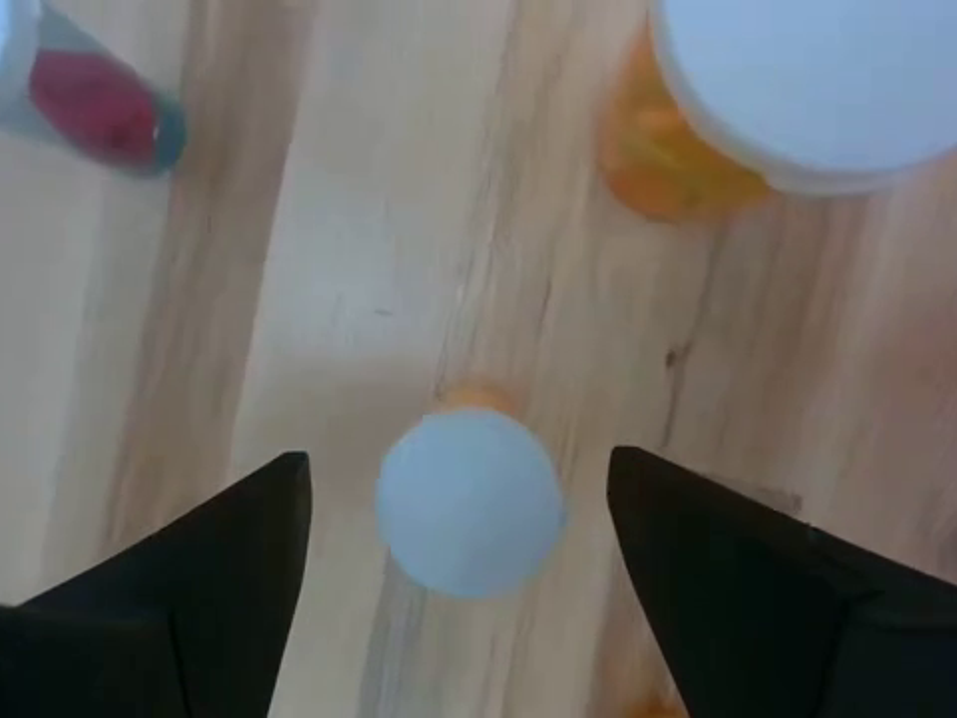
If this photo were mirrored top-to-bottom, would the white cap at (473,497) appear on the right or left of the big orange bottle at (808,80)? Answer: left
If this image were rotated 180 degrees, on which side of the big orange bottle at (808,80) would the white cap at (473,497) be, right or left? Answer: right
